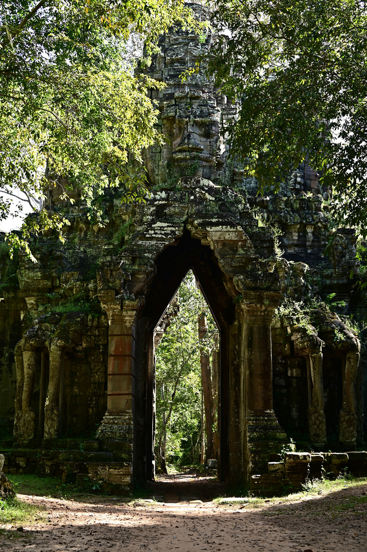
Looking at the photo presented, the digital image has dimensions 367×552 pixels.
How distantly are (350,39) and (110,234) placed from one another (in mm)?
8841

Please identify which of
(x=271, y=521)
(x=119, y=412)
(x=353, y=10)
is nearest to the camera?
(x=271, y=521)

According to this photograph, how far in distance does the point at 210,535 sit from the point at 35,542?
7.24 ft

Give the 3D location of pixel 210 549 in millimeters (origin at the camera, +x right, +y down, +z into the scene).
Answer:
(289, 2971, 6102)

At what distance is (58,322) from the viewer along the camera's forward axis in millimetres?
13781

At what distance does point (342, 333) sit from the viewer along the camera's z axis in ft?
42.1

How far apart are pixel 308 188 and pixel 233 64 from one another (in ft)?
23.0

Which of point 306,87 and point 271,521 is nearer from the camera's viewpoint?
point 271,521

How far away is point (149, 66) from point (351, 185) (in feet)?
32.7

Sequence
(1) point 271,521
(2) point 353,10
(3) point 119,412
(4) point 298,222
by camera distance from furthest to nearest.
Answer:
(4) point 298,222 > (3) point 119,412 > (2) point 353,10 > (1) point 271,521

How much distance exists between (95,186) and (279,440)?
9.16 metres

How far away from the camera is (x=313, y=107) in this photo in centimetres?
945

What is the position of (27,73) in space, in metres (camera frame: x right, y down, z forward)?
(-2.60, -3.38, 9.34)

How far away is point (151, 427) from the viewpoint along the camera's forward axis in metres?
14.8

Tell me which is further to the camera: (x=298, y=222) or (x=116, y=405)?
(x=298, y=222)

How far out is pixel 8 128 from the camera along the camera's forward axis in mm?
10477

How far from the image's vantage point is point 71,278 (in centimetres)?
1510

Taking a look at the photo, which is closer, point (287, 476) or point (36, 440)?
point (287, 476)

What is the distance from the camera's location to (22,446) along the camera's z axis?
13.0m

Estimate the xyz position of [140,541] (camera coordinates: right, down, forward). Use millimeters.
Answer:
(-497, 3076, 6500)

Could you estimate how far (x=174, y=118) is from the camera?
15.5 m

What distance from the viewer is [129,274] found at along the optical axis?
1214 centimetres

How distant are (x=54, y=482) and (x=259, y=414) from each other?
14.2 ft
